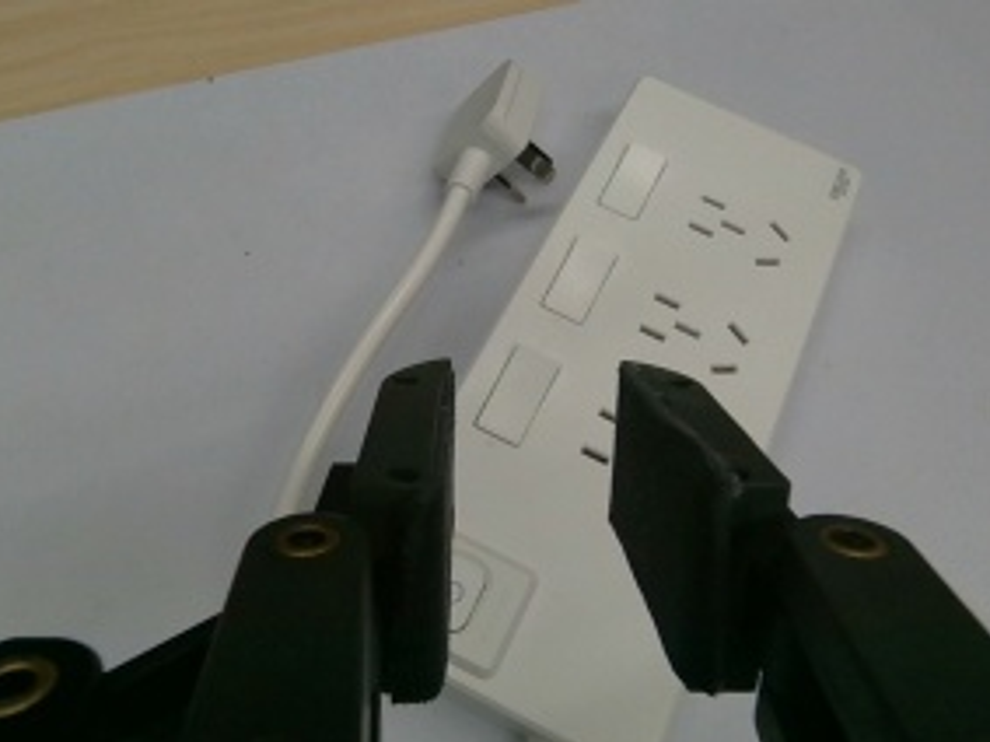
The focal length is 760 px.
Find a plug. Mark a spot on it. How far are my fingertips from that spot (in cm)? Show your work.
Where the fingertips would meet: at (550, 434), depth: about 11.2 cm
Plug: at (484, 141), depth: about 24.5 cm
Ahead = object depth - fingertip depth = 24.5 - 11.2 = 13.3 cm
Right of the fingertips: about -0.9 cm
Down from the fingertips: about -9.2 cm
Total distance = sqrt(ahead^2 + right^2 + down^2) = sqrt(13.3^2 + (-0.9)^2 + (-9.2)^2) = 16.2 cm
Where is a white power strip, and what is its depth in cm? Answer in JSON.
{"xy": [676, 278], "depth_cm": 23.6}
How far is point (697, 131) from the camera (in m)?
0.262
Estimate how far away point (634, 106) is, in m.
0.263
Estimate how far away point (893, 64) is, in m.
0.322
